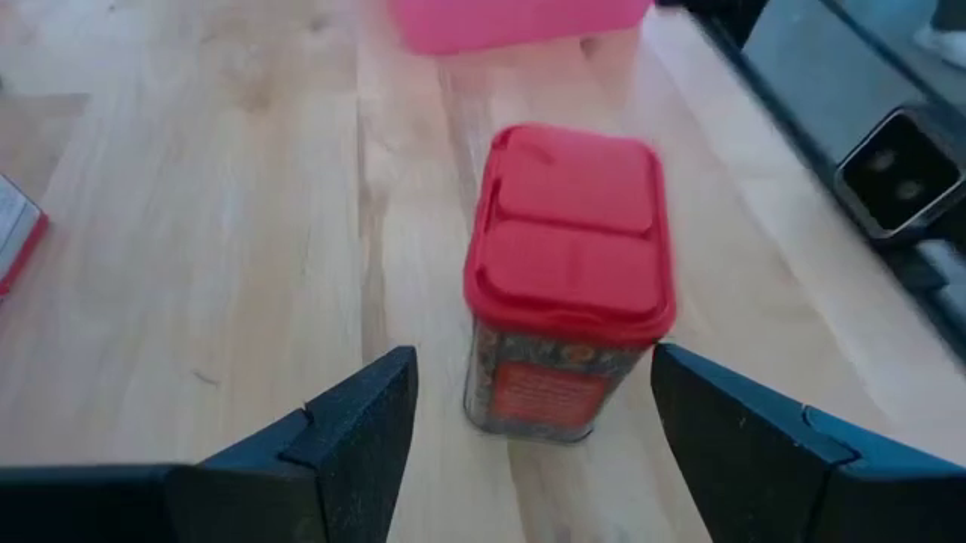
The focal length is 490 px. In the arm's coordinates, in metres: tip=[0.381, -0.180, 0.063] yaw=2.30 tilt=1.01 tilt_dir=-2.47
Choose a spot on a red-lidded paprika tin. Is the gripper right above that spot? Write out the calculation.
Red-lidded paprika tin: at (566, 287)
Going straight down, the gripper lands at: (532, 361)
Gap right in the picture: about 0.005 m
Gap up in the picture: about 0.007 m
Picture right, in the arm's axes = (cos(yaw), sin(yaw)) = (cos(2.30), sin(2.30)) = (-0.666, 0.746)
Picture up, in the arm's axes = (-sin(yaw), cos(yaw)) = (-0.746, -0.666)
Move = gap right * picture right + gap up * picture up = 0.005 * (-0.666, 0.746) + 0.007 * (-0.746, -0.666) = (-0.009, -0.001) m
Goal = tip + move = (0.381, -0.180) + (-0.009, -0.001) = (0.372, -0.181) m
Length of the move = sqrt((-0.009)^2 + (-0.001)^2) = 0.009 m
Lined up (within 0.02 m)? 0.009 < 0.02, so yes
